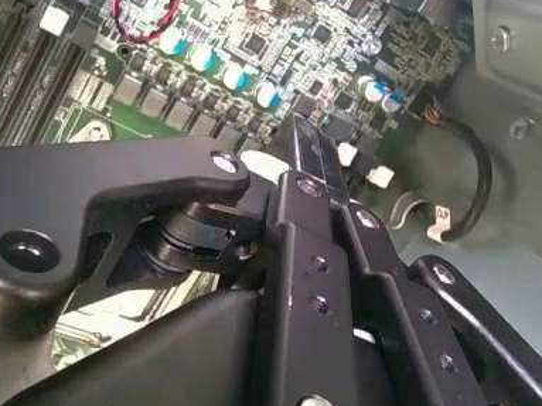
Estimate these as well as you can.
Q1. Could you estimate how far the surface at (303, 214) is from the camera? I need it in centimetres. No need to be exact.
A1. 11cm

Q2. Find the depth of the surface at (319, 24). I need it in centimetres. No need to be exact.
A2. 21cm

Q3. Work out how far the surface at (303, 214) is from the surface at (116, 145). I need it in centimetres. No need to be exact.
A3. 4cm

